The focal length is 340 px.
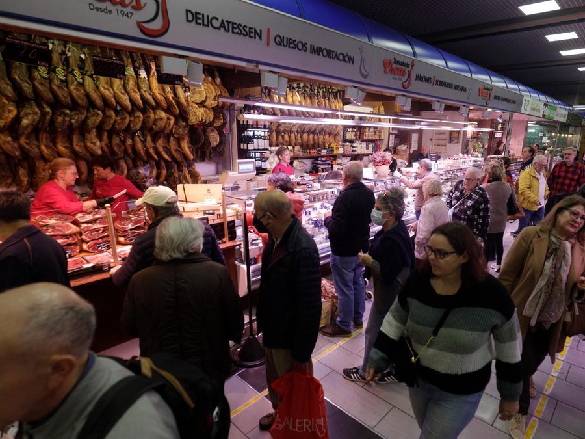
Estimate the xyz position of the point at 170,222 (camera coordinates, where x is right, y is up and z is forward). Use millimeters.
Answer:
(-699, -20, 2074)

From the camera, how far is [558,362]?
3.36 meters

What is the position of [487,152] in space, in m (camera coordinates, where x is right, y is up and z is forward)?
(8.47, 2.90, 13.68)

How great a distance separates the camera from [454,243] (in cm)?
162

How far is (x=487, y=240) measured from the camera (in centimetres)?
526

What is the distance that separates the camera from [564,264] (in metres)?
2.21

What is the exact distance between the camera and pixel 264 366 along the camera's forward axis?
3579 millimetres

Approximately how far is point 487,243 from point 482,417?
10.2ft

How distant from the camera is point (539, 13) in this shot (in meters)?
6.00

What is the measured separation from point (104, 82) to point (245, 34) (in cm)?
279

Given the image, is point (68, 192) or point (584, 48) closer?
point (68, 192)

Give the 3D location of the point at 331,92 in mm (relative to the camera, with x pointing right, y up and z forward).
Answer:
(879, 2756, 7268)

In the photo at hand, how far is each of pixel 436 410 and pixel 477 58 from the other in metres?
11.3

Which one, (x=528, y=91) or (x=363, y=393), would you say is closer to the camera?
(x=363, y=393)

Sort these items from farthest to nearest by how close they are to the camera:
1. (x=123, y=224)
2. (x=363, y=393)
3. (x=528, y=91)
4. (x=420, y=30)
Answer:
(x=528, y=91), (x=420, y=30), (x=123, y=224), (x=363, y=393)

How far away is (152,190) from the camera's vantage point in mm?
2762

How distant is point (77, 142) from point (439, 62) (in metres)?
5.45

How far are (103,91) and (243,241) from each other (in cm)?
273

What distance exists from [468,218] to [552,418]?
2.42 meters

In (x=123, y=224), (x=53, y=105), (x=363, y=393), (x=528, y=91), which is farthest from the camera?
(x=528, y=91)

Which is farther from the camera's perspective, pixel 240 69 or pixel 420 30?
pixel 420 30

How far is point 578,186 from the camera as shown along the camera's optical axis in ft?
20.1

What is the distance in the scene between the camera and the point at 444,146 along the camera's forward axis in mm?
12011
